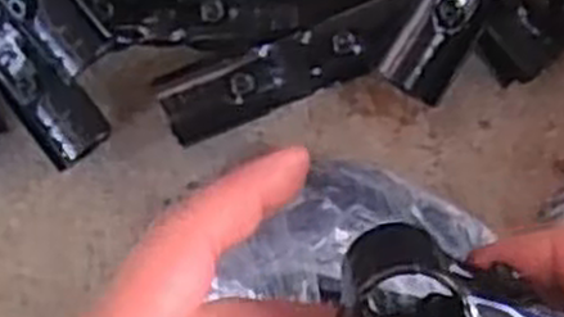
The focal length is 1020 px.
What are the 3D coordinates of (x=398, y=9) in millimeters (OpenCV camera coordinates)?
(55, -70, 477)

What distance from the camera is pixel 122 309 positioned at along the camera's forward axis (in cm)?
26.0

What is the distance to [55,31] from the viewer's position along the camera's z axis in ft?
1.52

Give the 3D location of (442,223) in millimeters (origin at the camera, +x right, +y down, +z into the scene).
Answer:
(70, 29, 447)

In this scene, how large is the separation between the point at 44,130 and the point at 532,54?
23.7 centimetres

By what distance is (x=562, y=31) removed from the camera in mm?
488

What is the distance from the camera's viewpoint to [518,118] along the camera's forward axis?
50.7 centimetres

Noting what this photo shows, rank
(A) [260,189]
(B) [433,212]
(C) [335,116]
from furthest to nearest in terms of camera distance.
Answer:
1. (C) [335,116]
2. (B) [433,212]
3. (A) [260,189]

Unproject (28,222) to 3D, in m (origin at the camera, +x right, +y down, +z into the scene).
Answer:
(-0.125, 0.032, 0.505)

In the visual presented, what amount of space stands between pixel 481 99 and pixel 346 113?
0.221 feet

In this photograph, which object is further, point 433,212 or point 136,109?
point 136,109

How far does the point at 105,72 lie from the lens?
506 mm

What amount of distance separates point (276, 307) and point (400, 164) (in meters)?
0.21

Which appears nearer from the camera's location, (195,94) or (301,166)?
(301,166)

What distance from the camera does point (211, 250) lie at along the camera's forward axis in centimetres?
27.7

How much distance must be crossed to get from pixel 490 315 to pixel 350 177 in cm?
18.0

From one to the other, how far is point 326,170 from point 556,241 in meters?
0.17

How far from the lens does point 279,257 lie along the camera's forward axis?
1.337ft

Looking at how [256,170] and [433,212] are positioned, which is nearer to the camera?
[256,170]

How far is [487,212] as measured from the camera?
0.51 metres

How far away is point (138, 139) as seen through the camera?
1.665 feet

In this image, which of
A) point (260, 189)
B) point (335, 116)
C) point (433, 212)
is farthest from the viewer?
point (335, 116)
